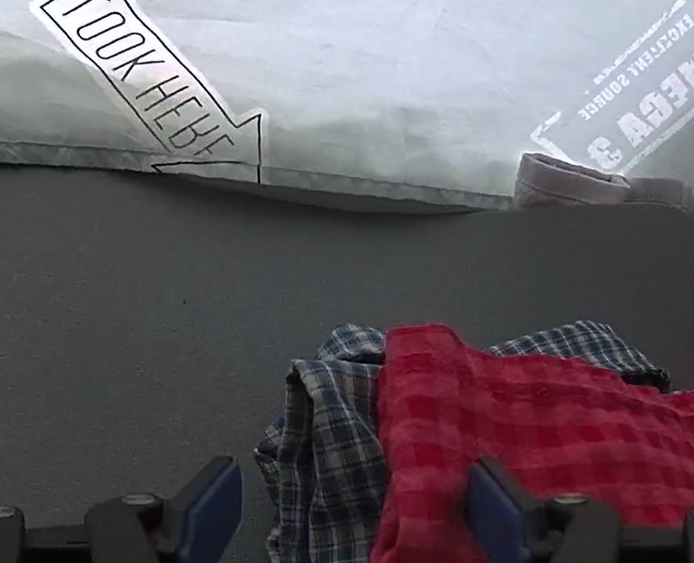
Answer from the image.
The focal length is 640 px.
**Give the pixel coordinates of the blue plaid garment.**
(330, 494)

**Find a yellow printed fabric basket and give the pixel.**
not in the image

